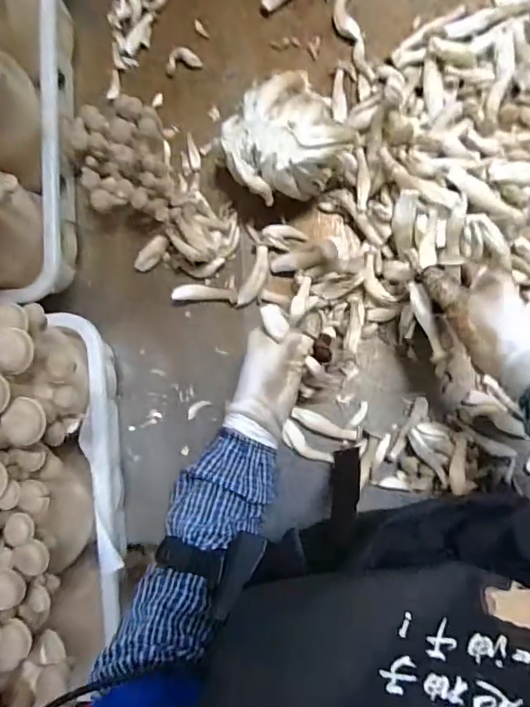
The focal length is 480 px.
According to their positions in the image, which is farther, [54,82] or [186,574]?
[54,82]

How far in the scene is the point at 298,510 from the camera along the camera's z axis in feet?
1.921

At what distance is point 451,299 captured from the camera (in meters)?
0.432

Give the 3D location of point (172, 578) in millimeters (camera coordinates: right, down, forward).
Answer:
(-76, 187, 397)

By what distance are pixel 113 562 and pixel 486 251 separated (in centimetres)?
53.4

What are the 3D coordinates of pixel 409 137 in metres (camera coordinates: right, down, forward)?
(0.159, -0.238, 0.526)

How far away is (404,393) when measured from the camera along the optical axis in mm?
582

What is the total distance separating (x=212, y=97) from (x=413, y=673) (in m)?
0.637

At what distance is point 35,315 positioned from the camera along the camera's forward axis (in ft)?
1.427

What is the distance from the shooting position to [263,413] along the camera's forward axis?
0.454 meters

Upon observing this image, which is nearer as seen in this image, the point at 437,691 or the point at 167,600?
the point at 437,691

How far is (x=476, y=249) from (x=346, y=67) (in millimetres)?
279

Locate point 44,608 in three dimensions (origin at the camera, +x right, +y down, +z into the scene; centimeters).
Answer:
(-18.5, 21.4, 40.2)

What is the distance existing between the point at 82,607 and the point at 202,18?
0.748m

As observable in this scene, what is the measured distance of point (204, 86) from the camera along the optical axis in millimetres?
622

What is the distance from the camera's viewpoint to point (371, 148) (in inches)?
22.37

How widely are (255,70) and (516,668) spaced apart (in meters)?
0.656

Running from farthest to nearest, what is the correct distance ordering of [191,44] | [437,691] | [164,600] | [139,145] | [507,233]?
[191,44], [139,145], [507,233], [164,600], [437,691]

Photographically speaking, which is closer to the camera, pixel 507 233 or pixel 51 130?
pixel 507 233

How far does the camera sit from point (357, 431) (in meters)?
0.572

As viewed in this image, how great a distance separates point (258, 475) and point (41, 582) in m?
0.209

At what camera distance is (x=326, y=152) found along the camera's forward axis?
49.4cm

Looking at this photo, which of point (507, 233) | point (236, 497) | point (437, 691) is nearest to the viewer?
point (437, 691)
